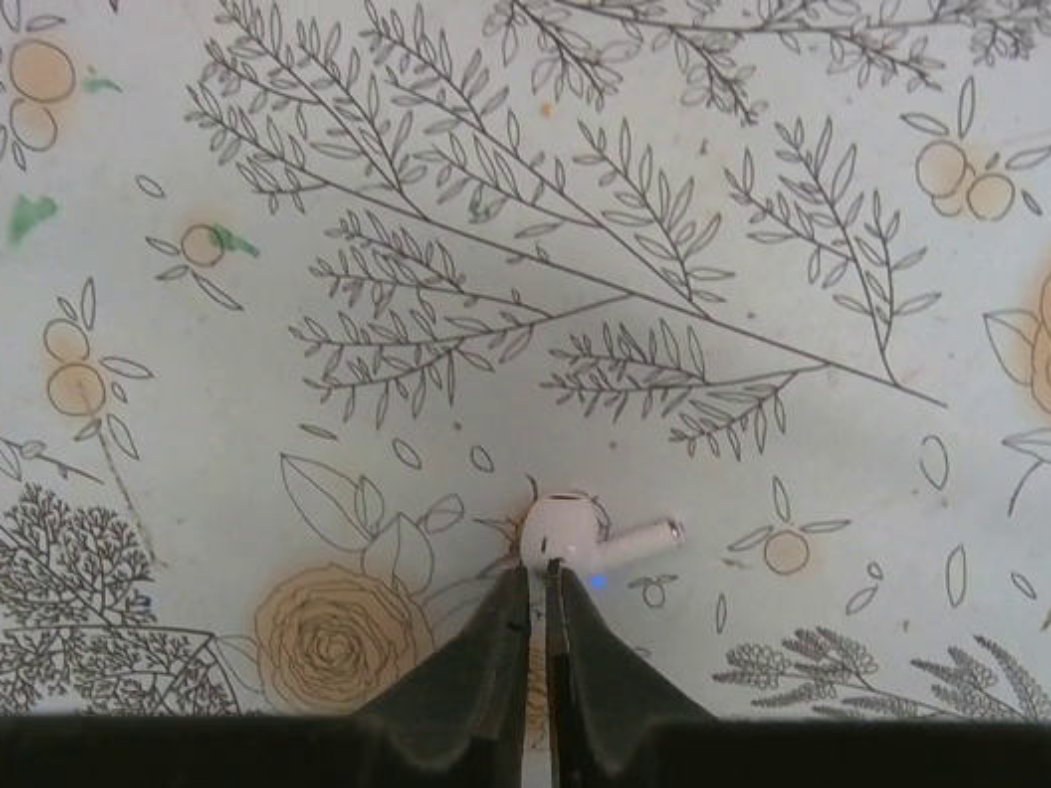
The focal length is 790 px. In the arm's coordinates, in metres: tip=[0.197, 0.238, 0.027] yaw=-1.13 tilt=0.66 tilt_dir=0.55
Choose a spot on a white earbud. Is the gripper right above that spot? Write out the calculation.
White earbud: at (564, 528)
Going straight down, the gripper lands at: (541, 570)
Offset right in the image ~ 0.004 m
Offset up in the image ~ 0.009 m
Image right, in the arm's axes = (cos(yaw), sin(yaw)) = (cos(-1.13), sin(-1.13)) = (0.427, -0.904)
Image up, in the arm's axes = (-sin(yaw), cos(yaw)) = (0.904, 0.427)
Move = offset right * image right + offset up * image up = 0.004 * (0.427, -0.904) + 0.009 * (0.904, 0.427) = (0.010, 0.000) m
Target = tip + move = (0.197, 0.238) + (0.010, 0.000) = (0.207, 0.238) m
Distance to move = sqrt(0.010**2 + 0.000**2) = 0.010 m
Lined up (within 0.02 m)? 0.010 < 0.02, so yes
